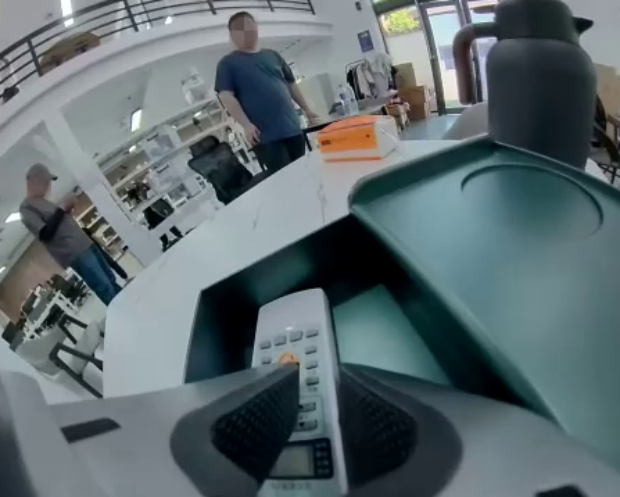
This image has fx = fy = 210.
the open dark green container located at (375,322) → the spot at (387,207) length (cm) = 7.5
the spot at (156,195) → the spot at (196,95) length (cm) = 148.1
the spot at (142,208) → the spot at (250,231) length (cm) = 275.3
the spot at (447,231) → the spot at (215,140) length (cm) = 247.0
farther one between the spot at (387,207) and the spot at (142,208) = spot at (142,208)
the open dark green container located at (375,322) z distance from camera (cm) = 13.1
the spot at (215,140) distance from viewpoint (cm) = 201.2
